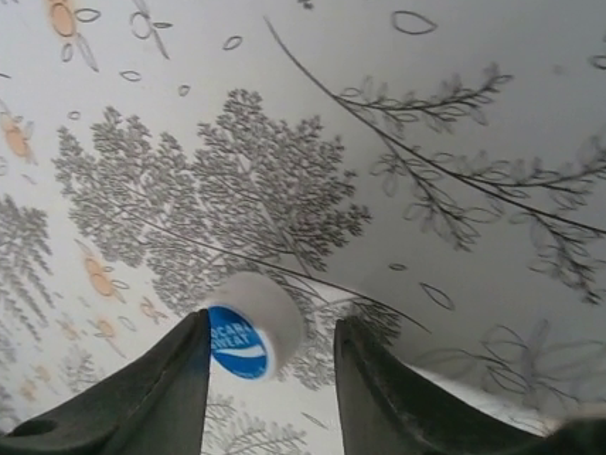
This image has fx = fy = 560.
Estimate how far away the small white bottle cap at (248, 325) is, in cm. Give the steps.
Real size ≈ 2.9 cm
Edge pixels: (214, 290), (285, 362)
Size in pixels = √((285 − 214)² + (362 − 290)²) = 101 px
Distance = focal length × real size ÷ size in pixels = 560 × 2.9 ÷ 101 = 16.1 cm
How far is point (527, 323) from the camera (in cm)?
11.9
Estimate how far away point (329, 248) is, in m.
0.140
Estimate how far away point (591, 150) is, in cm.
9.6
